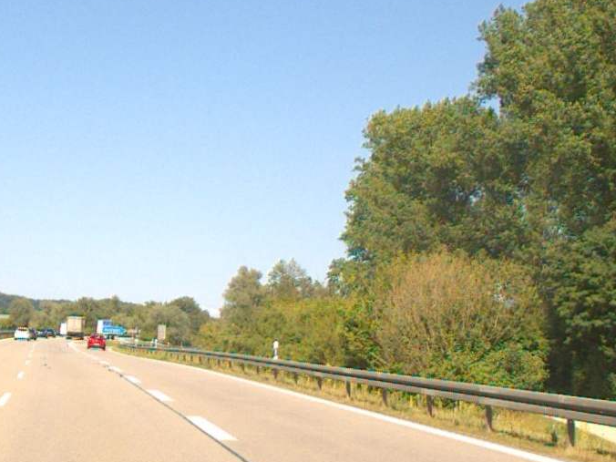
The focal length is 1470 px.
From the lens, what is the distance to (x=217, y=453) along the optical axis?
1877 cm

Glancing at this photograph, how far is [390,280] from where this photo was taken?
3038 inches

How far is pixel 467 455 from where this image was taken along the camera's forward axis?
19480 mm

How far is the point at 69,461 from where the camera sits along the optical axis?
56.0 feet

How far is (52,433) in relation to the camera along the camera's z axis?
21.4 m

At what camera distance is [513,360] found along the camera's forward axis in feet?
206

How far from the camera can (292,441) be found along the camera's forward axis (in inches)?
824

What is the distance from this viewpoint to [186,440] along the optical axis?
20777 millimetres
